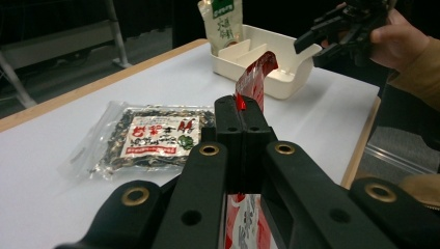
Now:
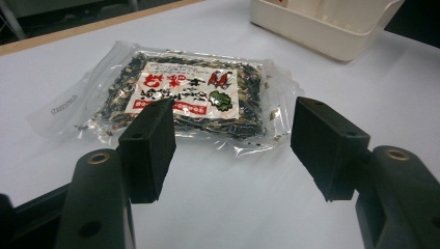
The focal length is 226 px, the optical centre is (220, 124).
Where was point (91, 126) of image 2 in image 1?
[98, 169]
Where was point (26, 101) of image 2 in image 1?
[50, 155]
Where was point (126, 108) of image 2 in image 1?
[120, 154]
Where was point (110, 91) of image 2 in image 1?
[109, 143]
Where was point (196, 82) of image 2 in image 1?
[169, 129]
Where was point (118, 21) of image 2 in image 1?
[110, 81]
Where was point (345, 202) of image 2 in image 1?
hidden
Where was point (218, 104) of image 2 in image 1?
[184, 145]
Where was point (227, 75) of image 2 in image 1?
[192, 121]
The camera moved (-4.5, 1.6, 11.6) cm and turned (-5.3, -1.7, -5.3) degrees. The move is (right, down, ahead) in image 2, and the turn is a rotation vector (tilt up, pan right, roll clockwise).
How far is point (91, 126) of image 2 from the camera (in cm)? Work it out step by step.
Match in image 1: (98, 169)
Lens distortion: small
Without the rotation = (98, 169) rotated by (5.3, 1.7, 5.3) degrees = (105, 136)
Shift in x = 105 - 91 = 14 px
Pixels from centre = 105 - 220 = -115 px
Depth = (focal length * move right - pixels from centre * move ahead) / shift = (226 * (-4.5) - (-115) * 11.6) / 14 = (-1017 - (-1334)) / 14 = 317 / 14 = 22.6 cm
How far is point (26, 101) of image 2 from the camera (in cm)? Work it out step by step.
Match in image 1: (50, 155)
Lens distortion: small
Without the rotation = (50, 155) rotated by (5.3, 1.7, 5.3) degrees = (60, 118)
Shift in x = 60 - 26 = 34 px
Pixels from centre = 60 - 220 = -160 px
Depth = (focal length * move right - pixels from centre * move ahead) / shift = (226 * (-4.5) - (-160) * 11.6) / 34 = (-1017 - (-1856)) / 34 = 839 / 34 = 24.7 cm
